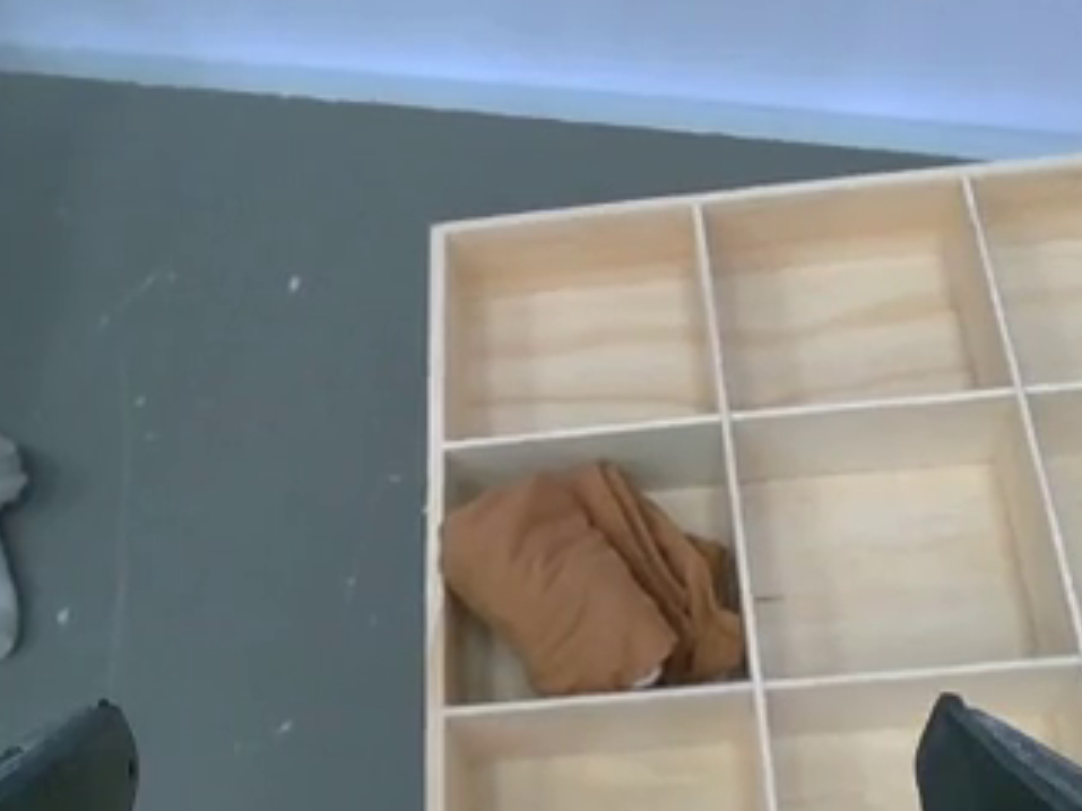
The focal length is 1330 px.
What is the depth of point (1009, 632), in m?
0.50
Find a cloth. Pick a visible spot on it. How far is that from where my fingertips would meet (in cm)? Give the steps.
Where the fingertips would meet: pixel (526, 731), depth: about 14.9 cm
Cloth: pixel (615, 605), depth: about 45.7 cm
Ahead = object depth - fingertip depth = 45.7 - 14.9 = 30.8 cm
Right of the fingertips: about 2.3 cm
Down from the fingertips: about -0.1 cm
Straight-line distance = sqrt(ahead^2 + right^2 + down^2) = sqrt(30.8^2 + 2.3^2 + (-0.1)^2) = 30.9 cm
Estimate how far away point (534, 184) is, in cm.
63.4
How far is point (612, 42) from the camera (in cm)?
64.1
